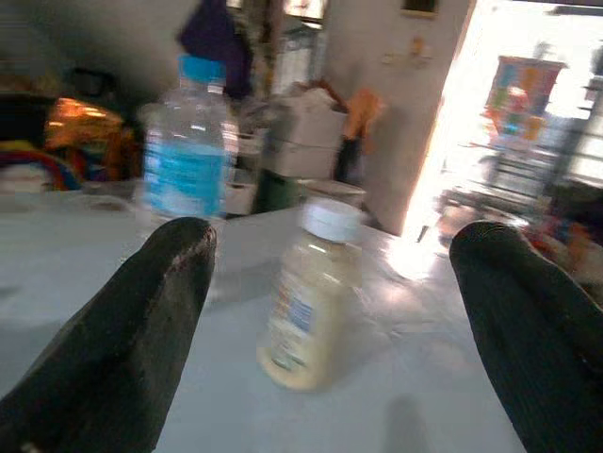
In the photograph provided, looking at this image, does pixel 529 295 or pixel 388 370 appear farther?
pixel 388 370

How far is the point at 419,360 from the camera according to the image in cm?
35.7

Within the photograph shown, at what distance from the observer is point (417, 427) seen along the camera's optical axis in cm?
27.6

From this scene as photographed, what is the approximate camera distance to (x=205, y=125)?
27.6cm

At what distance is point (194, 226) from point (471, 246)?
6.7 cm

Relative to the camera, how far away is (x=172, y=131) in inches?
10.61

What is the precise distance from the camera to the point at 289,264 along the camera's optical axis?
255 mm

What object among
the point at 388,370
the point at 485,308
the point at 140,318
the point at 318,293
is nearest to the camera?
the point at 140,318

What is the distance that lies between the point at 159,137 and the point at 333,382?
8.82 inches

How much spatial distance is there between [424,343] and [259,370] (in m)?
0.19

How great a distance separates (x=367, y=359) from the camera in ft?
1.11

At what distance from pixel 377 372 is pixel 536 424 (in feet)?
0.89

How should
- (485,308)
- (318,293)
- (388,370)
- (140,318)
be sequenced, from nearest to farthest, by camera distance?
(140,318)
(485,308)
(318,293)
(388,370)

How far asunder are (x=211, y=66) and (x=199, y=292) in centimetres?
23.6

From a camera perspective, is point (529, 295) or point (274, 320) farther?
point (274, 320)

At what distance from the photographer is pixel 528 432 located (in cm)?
7.3

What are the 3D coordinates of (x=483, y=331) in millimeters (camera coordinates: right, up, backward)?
(41, -25, -86)

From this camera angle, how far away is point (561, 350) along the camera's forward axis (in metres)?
0.06

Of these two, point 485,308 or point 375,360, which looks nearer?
point 485,308

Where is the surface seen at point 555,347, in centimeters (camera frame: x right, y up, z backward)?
(4.3, -2.1, -6.4)

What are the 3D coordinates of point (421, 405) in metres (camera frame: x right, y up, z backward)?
(0.094, -0.143, -0.298)

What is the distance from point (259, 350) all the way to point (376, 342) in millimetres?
122

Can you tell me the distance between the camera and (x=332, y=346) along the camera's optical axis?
0.26 metres
